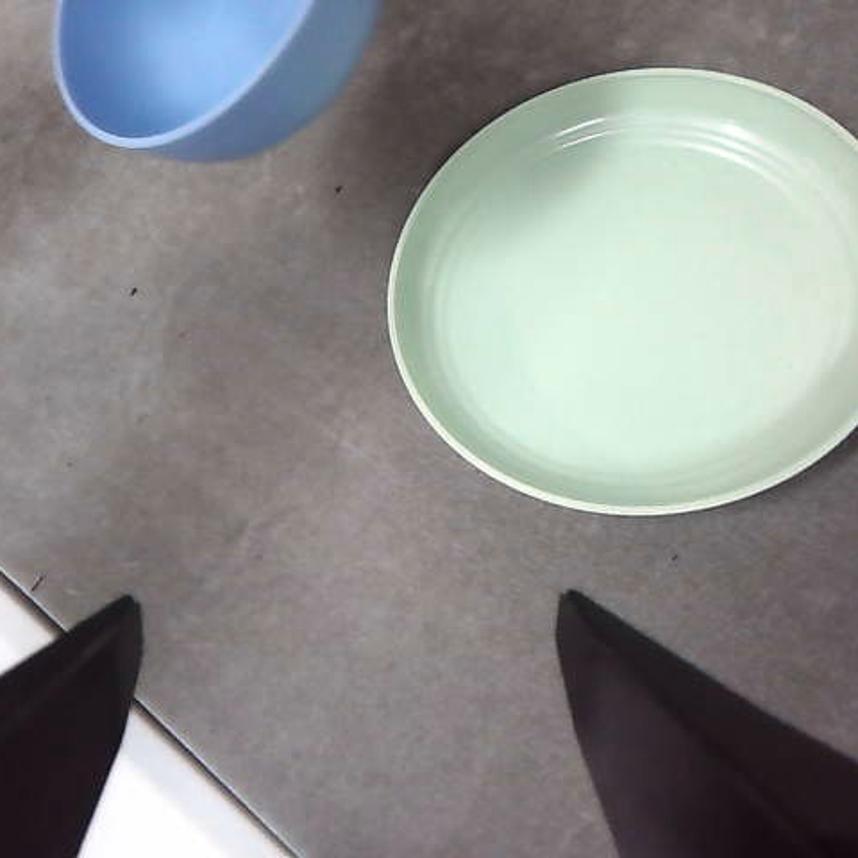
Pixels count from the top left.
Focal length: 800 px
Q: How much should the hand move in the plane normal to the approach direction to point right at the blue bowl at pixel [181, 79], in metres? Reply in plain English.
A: To center the blue bowl at pixel [181, 79] on the tool axis, the gripper moves 0.072 metres left and 0.085 metres up.
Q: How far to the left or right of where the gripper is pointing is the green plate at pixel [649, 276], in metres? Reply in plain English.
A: The arm's lateral step to align the jaws with the green plate at pixel [649, 276] is 0.130 metres right.
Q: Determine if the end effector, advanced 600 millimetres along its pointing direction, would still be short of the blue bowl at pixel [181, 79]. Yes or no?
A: No.
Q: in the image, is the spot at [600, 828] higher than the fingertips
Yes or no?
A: No.
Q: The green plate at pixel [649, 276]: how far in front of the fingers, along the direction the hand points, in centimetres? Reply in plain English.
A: Moving straight along its axis, the tool tip reaches the level of the green plate at pixel [649, 276] after 24.6 centimetres.
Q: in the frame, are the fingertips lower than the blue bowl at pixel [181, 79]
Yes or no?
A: Yes.
